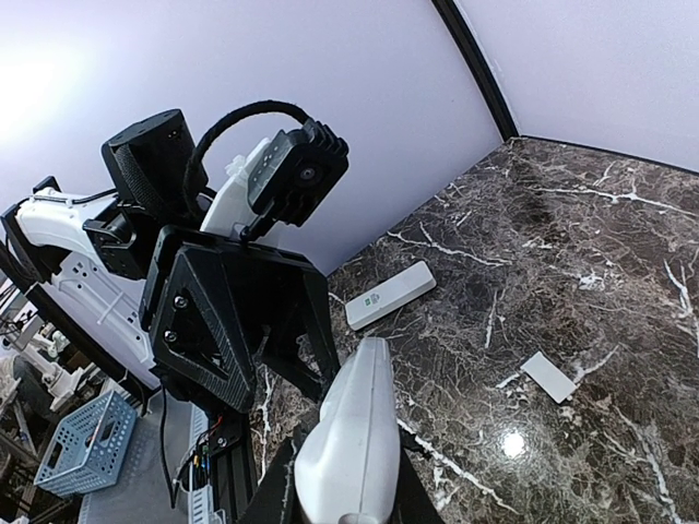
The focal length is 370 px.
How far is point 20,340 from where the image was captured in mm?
677

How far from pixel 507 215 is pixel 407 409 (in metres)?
0.329

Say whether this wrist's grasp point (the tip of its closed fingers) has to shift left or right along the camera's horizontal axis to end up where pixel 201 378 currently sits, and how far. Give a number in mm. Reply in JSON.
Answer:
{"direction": "left", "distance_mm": 65}

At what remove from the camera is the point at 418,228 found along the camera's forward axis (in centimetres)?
64.9

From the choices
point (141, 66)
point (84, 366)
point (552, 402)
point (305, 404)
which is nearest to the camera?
point (552, 402)

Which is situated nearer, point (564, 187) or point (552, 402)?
point (552, 402)

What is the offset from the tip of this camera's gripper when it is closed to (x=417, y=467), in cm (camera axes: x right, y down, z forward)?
(7.5, 14.5, 22.4)

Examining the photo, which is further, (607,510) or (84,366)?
(84,366)

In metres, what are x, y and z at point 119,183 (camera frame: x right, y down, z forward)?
(-0.166, -0.060, 0.246)

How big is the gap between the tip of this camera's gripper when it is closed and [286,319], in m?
0.129

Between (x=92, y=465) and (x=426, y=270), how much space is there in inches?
27.12

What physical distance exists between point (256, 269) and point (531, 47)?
627mm

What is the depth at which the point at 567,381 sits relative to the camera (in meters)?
0.291

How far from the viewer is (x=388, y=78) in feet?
2.141

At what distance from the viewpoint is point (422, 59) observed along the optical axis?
0.657m

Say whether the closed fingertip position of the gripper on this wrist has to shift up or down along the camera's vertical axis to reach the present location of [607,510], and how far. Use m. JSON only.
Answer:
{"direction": "down", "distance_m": 0.133}

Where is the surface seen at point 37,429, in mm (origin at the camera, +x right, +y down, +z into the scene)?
(-2774, 1534, 2429)

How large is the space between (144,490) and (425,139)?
33.07 inches

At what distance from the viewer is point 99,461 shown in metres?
0.544

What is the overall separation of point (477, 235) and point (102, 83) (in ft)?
2.244

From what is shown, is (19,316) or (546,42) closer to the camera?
(546,42)

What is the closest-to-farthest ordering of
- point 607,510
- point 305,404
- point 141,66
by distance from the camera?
point 607,510, point 305,404, point 141,66

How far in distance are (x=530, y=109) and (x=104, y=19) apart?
82.6cm

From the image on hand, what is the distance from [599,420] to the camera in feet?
0.802

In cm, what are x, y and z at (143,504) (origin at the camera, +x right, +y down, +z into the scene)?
(-32.0, 39.6, 46.7)

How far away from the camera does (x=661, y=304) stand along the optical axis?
0.274 m

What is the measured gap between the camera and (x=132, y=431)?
0.660m
